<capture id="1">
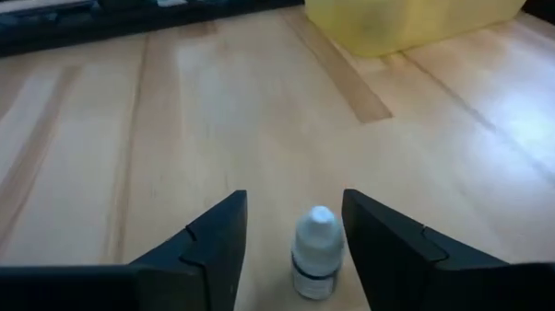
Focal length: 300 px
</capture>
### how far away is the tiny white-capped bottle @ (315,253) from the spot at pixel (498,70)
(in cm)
Around 21.4 cm.

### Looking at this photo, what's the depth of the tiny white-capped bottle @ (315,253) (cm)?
Around 9.4 cm.

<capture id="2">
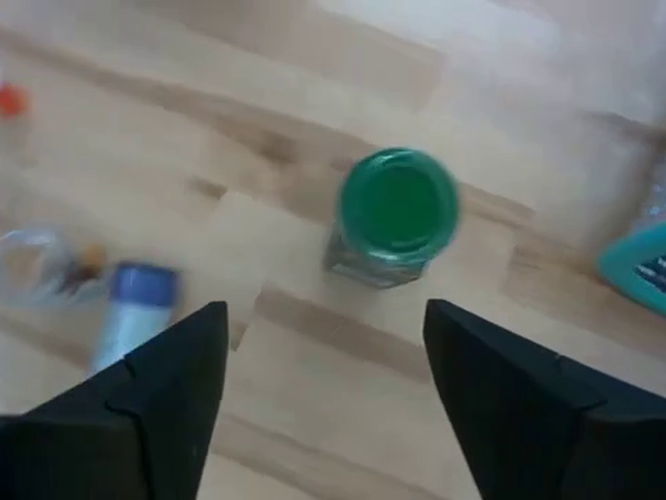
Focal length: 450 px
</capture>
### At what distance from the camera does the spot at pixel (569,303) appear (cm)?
Around 27.2 cm.

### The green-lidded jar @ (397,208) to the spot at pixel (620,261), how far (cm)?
Around 14.3 cm.

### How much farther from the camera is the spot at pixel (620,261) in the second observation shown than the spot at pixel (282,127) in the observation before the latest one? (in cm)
5.0 cm.

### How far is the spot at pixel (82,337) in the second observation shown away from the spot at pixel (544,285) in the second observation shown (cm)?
Around 27.3 cm.

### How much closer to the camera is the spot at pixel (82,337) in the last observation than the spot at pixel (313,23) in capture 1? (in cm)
4.1 cm.

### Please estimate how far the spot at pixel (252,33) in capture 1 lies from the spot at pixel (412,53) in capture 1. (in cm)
Around 14.8 cm.

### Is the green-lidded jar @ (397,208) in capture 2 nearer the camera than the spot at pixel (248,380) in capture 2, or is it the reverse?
The green-lidded jar @ (397,208) in capture 2.

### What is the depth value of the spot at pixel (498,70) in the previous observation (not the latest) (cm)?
Around 21.7 cm.

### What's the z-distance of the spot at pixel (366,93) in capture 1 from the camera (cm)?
Around 20.8 cm.

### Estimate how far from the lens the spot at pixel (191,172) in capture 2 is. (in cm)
Around 27.2 cm.

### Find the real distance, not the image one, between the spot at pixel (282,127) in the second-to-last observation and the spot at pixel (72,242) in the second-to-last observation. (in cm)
Around 12.7 cm.

